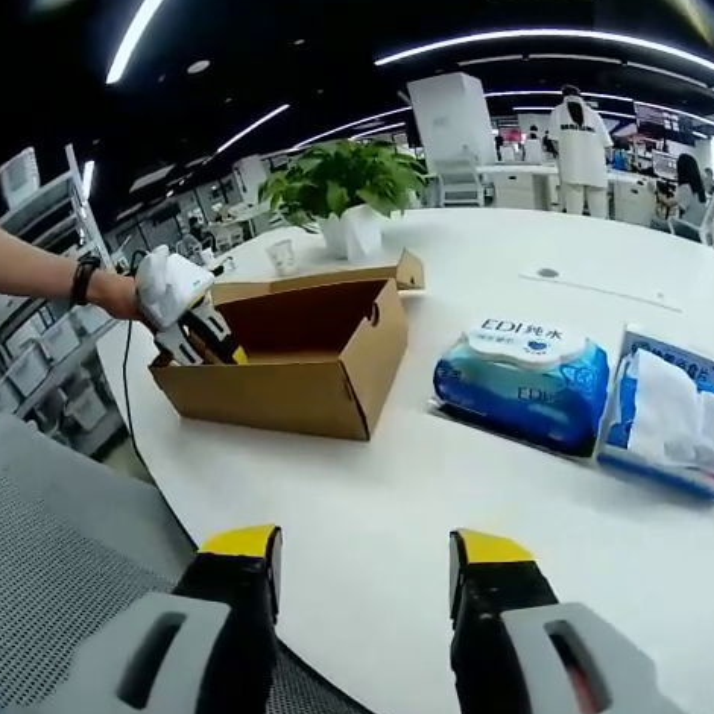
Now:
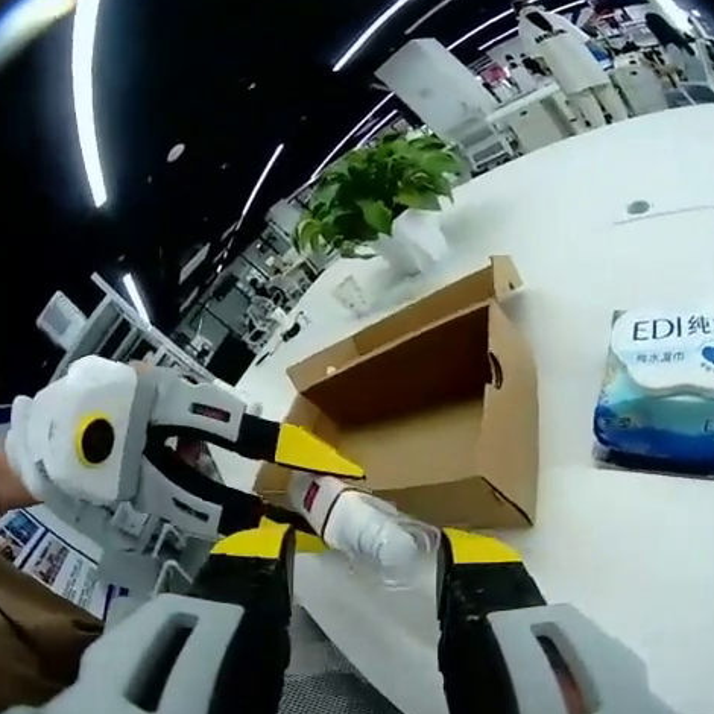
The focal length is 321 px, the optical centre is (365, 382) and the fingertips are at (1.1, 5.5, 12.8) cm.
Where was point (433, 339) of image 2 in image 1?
[334, 293]
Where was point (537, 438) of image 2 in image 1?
[390, 384]
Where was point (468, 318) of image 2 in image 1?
[367, 283]
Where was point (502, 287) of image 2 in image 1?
[403, 275]
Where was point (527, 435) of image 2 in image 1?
[383, 373]
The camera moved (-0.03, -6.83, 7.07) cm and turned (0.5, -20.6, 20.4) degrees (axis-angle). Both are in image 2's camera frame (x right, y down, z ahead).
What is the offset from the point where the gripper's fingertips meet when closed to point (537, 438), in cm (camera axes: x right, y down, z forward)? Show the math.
Match in image 1: (390, 384)
Lens distortion: too large to triangulate
Depth: about 22.3 cm
Right of the camera: about 13.4 cm
Down from the camera: about 4.4 cm
From the fingertips = (right, down, depth) - fingertips = (13.4, 4.4, 22.3) - (1.1, 5.5, 12.8) = (12.3, -1.1, 9.5) cm
Between the fingers? no
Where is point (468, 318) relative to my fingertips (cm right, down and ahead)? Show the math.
Match in image 1: (367, 283)
Lens distortion: small
With the camera's turn undone = (367, 283) rotated by (-0.5, 20.6, -20.4) degrees = (448, 266)
Disparity in y = 266 - 318 = -52 px
Pixels from centre = 266 - 382 = -116 px
Depth = (focal length * move down - pixels from centre * move ahead) / disparity = (321 * (-6.83) - (-116) * 7.07) / (-52) = (-2192.43 - (-820.12)) / (-52) = -1372.31 / (-52) = 26.4 cm
Right of the camera: about 8.9 cm
Down from the camera: about -5.5 cm
From the fingertips = (right, down, depth) - fingertips = (8.9, -5.5, 26.4) - (1.1, 5.5, 12.8) = (7.8, -11.0, 13.6) cm
Between the fingers? no
